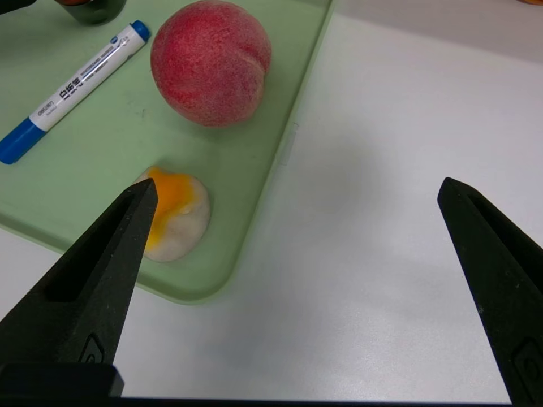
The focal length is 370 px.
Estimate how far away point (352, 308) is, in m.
0.237
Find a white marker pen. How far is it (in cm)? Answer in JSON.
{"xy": [127, 43], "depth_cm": 26.2}
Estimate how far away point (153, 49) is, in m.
0.210
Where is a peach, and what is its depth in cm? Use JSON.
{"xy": [210, 48], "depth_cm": 19.0}
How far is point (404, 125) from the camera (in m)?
0.246
